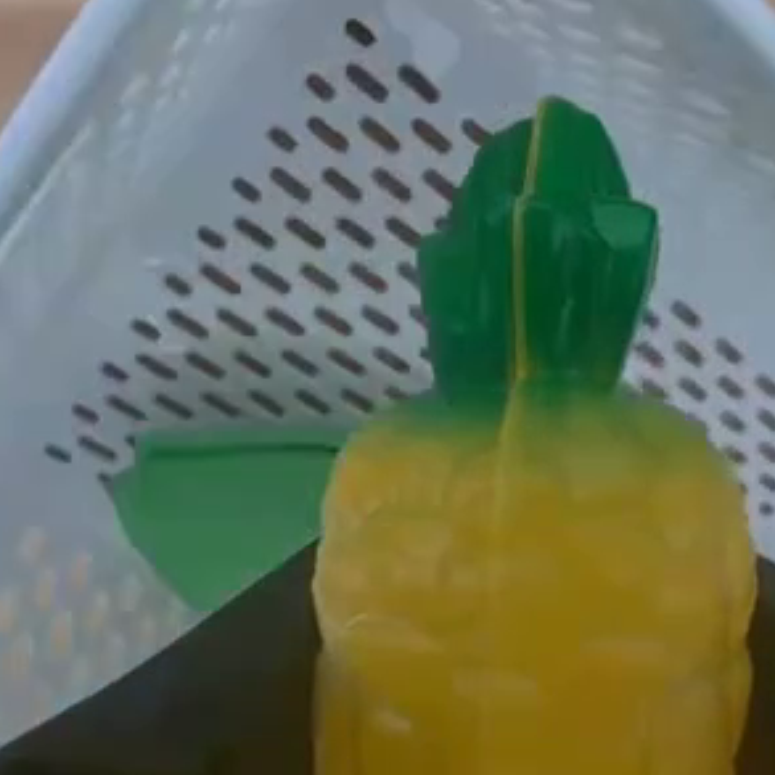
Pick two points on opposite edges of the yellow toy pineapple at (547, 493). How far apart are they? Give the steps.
Actual size ≈ 3.9 cm
Edge pixels: (329, 493), (739, 493)
Size in pixels = 739 − 329 = 410 px
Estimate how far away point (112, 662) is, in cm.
19.8
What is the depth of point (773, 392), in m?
0.18
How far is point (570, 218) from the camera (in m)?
0.08
